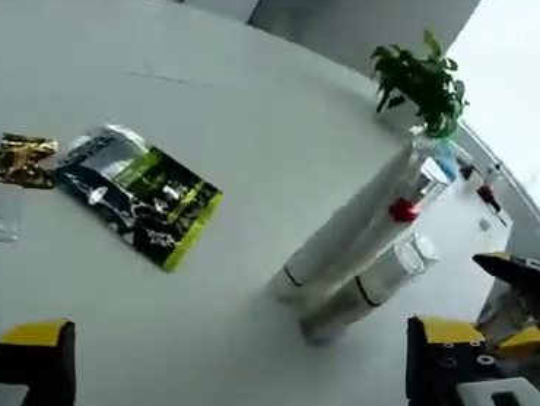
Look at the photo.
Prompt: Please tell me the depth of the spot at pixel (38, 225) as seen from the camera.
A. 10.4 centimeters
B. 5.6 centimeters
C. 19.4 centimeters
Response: C. 19.4 centimeters

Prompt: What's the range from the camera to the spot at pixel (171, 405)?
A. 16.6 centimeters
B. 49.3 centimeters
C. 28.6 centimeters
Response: A. 16.6 centimeters

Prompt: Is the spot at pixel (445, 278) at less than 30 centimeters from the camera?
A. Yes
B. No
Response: B. No

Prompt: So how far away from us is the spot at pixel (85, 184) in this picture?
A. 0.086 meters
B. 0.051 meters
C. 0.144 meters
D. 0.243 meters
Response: D. 0.243 meters

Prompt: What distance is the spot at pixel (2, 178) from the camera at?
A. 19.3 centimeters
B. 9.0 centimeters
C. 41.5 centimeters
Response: A. 19.3 centimeters

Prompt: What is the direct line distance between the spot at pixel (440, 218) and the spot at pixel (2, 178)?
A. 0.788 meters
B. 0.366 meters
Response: A. 0.788 meters

